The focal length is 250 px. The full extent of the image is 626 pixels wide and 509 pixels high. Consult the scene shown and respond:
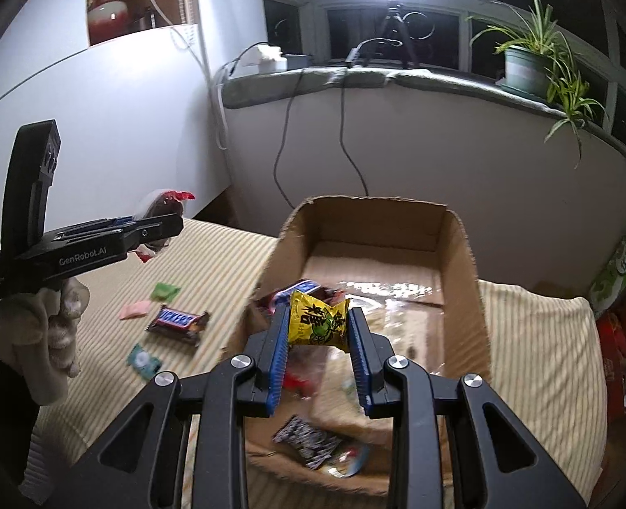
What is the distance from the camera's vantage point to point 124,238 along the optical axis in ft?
0.39

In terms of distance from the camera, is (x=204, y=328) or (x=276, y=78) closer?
(x=204, y=328)

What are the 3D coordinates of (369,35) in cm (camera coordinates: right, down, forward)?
(26.9, -104.4, 85.5)

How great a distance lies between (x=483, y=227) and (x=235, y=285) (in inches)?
20.75

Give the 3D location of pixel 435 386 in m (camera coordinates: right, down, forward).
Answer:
(0.039, 0.043, 0.067)

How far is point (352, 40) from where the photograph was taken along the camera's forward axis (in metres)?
0.91

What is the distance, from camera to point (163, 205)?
0.18m

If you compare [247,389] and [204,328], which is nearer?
[247,389]

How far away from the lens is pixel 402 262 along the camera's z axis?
0.27 meters

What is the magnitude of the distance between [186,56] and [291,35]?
731mm

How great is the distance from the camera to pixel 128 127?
38.1 cm

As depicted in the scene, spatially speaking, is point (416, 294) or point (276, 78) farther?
point (276, 78)

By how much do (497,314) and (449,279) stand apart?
0.07 m

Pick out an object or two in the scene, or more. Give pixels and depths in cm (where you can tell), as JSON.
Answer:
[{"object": "white wall", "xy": [108, 133]}, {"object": "open box", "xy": [457, 245], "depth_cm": 22.0}, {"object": "teal mint packet", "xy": [144, 360], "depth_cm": 20.8}, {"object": "yellow candy packet", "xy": [317, 323], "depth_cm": 11.7}, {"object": "grey ledge", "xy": [355, 82], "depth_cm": 40.5}, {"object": "pink packet", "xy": [136, 310], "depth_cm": 26.1}]

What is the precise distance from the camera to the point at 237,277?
0.29 m

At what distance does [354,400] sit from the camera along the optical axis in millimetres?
144

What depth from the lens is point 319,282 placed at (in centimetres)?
26.6

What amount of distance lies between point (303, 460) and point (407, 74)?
0.55 m
